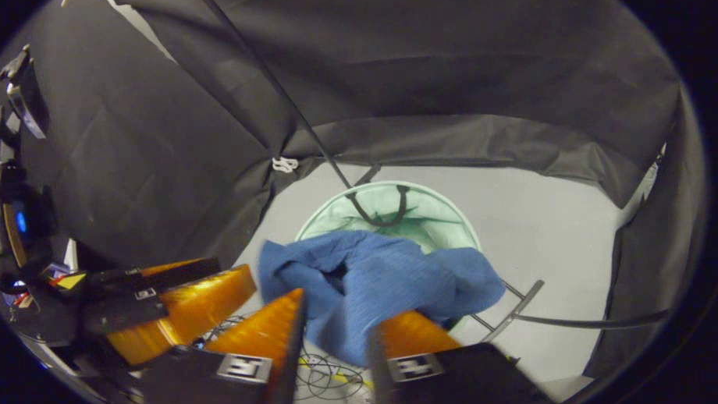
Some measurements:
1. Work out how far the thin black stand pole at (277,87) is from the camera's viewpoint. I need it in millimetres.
About 441mm.
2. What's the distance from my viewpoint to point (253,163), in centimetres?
I'd say 99.3cm.
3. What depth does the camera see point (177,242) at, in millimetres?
Roughly 780mm from the viewpoint.
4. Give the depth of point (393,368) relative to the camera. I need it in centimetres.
Maybe 7.3cm.
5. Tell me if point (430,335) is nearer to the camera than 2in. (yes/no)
No.
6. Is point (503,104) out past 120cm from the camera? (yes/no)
No.
